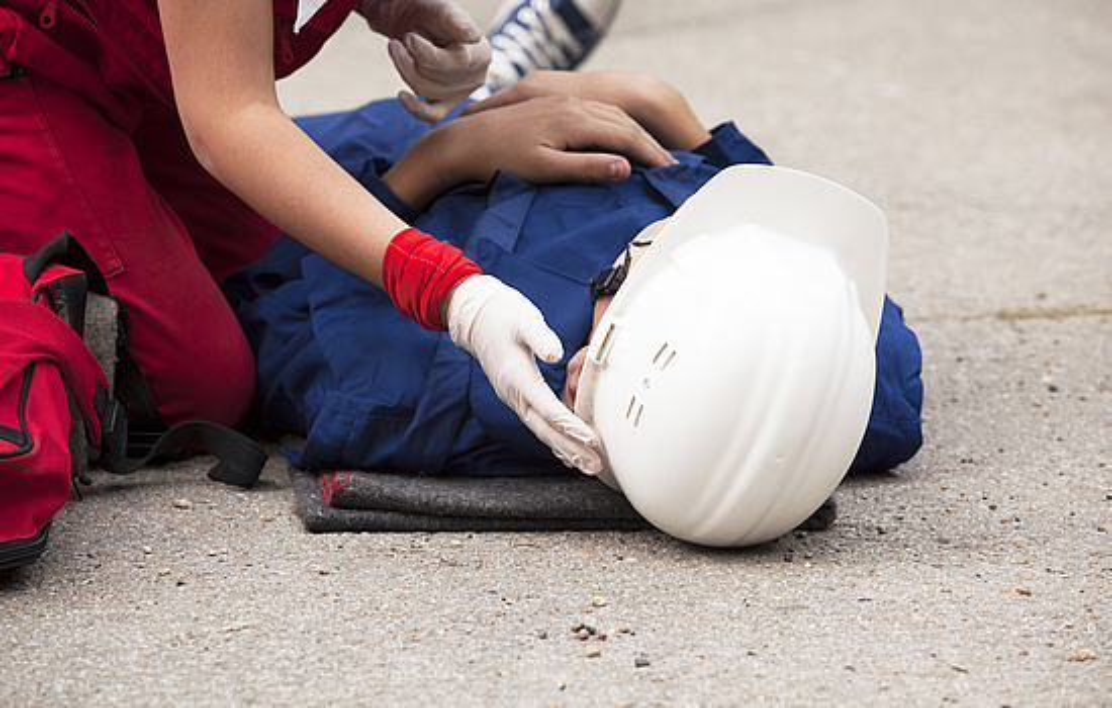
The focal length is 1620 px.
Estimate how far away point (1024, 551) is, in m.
1.24
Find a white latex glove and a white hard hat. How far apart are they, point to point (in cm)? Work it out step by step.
White latex glove: pixel (516, 367), depth ≈ 118.6 cm
White hard hat: pixel (743, 357), depth ≈ 110.8 cm
Difference across the image ≈ 15.7 cm
Depth difference = 118.6 - 110.8 = 7.8 cm
Total distance = sqrt(difference across the image^2 + depth difference^2) = sqrt(15.7^2 + 7.8^2) = 17.5 cm
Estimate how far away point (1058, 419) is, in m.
1.53
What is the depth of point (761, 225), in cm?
120.2
